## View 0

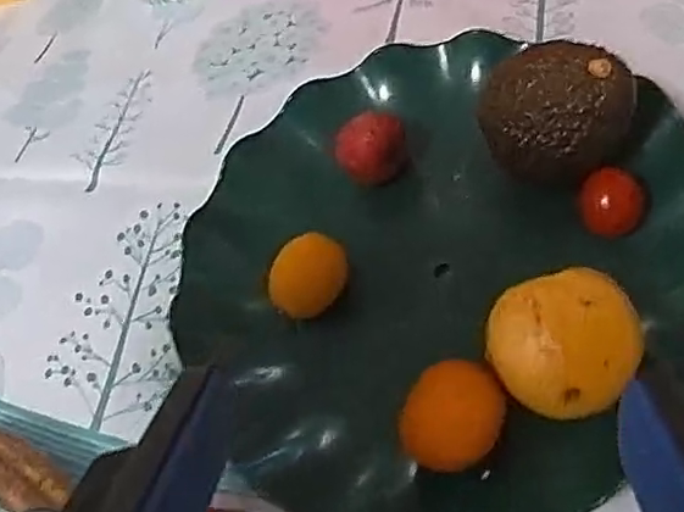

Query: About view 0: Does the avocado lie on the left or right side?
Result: right
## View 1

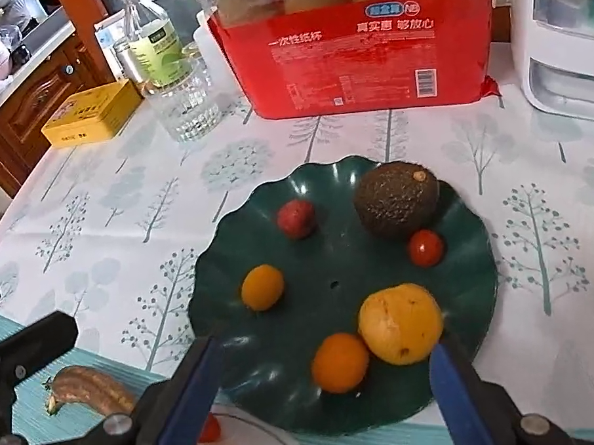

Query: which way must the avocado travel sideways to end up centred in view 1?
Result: left
